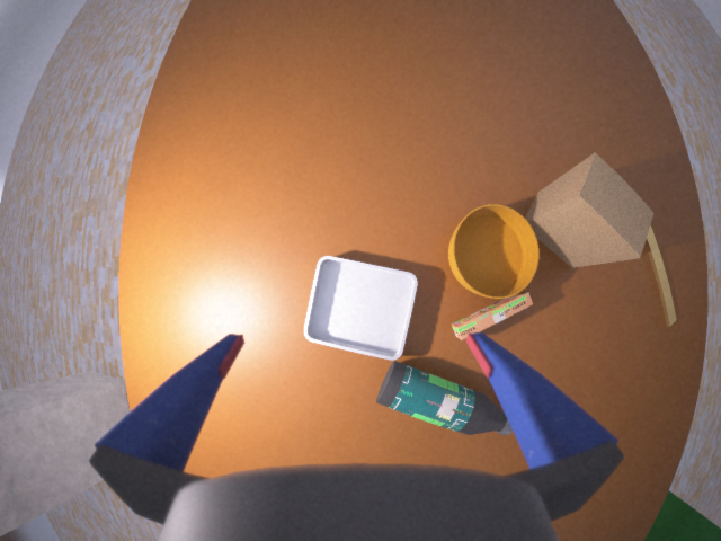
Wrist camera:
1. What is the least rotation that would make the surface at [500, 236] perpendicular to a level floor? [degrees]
90
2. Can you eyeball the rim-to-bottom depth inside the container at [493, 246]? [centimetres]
4.0
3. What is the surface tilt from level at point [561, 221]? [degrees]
90
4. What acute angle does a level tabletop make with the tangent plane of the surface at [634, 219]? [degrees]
0
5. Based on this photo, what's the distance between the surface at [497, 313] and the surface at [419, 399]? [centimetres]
13.3
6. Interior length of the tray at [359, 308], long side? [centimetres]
11.4
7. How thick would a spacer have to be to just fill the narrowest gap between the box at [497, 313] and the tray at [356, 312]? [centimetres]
5.5
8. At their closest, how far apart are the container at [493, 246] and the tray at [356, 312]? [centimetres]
4.5
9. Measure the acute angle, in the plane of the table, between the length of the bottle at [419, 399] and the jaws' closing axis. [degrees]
23
